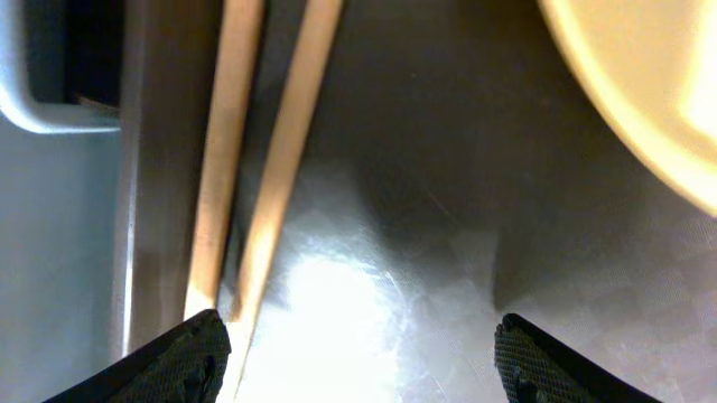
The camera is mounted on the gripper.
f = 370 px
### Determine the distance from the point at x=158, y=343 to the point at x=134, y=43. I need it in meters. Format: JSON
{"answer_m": 0.063}

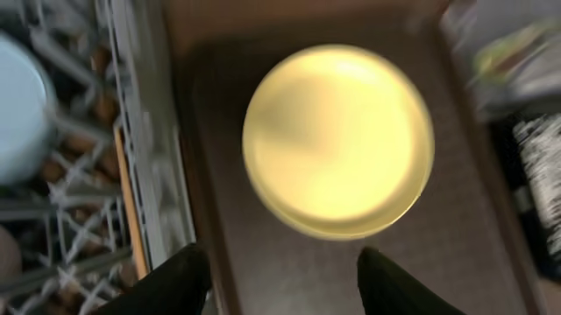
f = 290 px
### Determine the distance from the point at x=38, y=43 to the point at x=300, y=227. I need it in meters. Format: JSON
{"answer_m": 0.300}

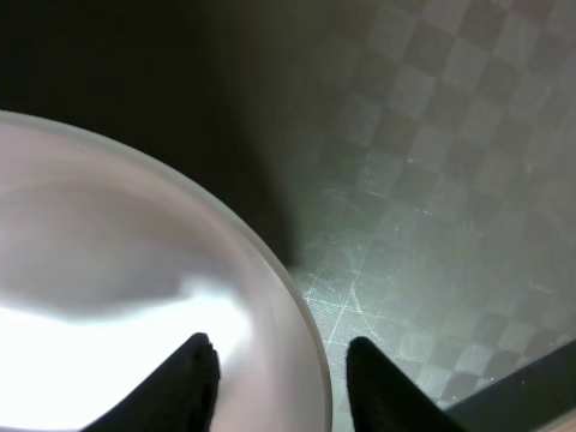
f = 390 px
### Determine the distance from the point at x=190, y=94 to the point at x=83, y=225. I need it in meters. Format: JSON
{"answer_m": 0.044}

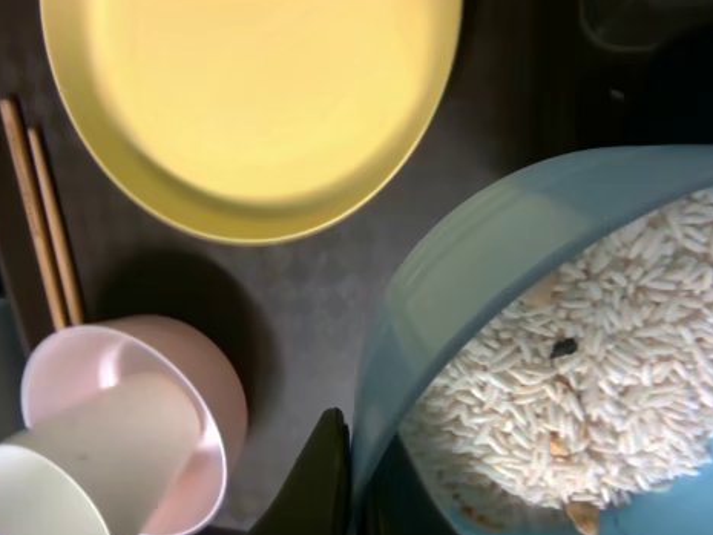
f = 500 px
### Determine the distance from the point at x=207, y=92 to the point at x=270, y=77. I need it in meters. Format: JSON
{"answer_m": 0.032}

